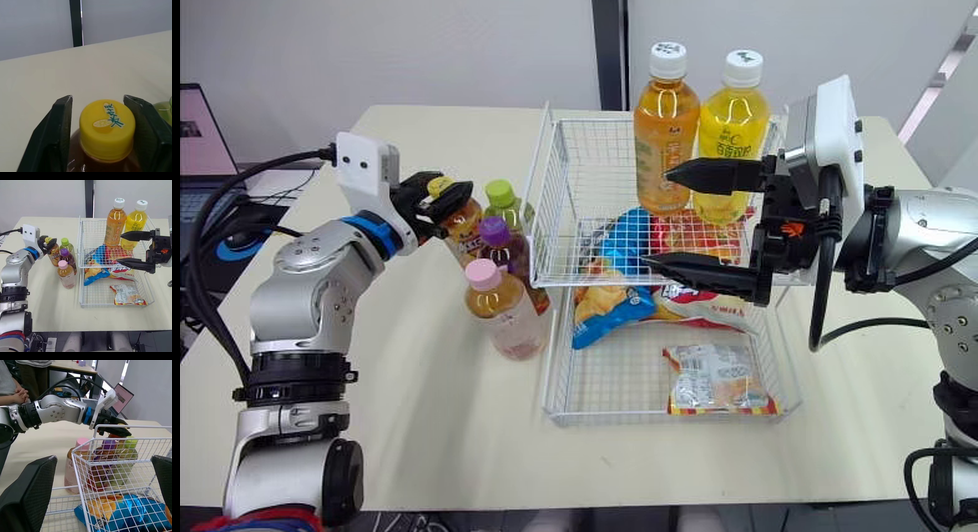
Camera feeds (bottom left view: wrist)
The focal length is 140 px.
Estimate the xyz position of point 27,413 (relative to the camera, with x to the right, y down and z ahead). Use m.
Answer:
(-0.137, -0.076, 0.339)

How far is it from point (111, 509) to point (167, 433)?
65.3 cm

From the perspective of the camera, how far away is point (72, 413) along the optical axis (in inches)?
14.57

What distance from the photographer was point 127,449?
340 millimetres

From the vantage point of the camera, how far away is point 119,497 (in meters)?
0.304

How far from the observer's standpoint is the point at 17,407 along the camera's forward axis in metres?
0.345

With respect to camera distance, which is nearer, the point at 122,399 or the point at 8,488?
the point at 8,488

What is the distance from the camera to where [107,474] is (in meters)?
0.330

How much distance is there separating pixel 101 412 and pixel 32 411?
17.0cm

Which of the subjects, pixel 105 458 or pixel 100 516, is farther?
pixel 105 458

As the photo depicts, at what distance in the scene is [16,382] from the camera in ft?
3.392

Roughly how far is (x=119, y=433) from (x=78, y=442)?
5.10 inches

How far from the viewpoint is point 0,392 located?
945mm

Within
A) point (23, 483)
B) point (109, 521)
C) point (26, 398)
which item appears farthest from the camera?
point (26, 398)

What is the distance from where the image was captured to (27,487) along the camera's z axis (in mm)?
63

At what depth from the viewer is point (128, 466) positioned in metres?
0.324

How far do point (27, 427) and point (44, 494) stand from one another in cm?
31.8

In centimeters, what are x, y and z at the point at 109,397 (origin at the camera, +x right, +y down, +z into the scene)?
(5.7, -11.9, 34.2)

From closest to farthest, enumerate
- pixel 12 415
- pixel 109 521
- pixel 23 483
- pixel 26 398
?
pixel 23 483
pixel 109 521
pixel 12 415
pixel 26 398

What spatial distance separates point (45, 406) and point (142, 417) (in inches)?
35.59

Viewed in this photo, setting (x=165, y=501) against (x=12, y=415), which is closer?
(x=165, y=501)

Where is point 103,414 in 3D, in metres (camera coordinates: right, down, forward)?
(0.048, -0.083, 0.371)

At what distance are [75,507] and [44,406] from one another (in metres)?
0.262
